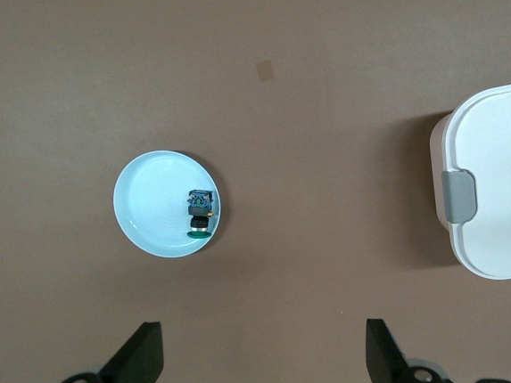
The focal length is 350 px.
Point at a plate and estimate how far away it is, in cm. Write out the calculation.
Position in the image: (153, 185)
Endpoints: (113, 203), (219, 203)
Span in the image = 219 - 113 = 106 px
Real span ≈ 18.4 cm
Depth = focal length * real span / span in the image = 350 * 18.4 / 106 = 60.8 cm
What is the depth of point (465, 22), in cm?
51.8
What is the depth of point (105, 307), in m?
0.645
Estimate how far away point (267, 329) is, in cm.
63.2
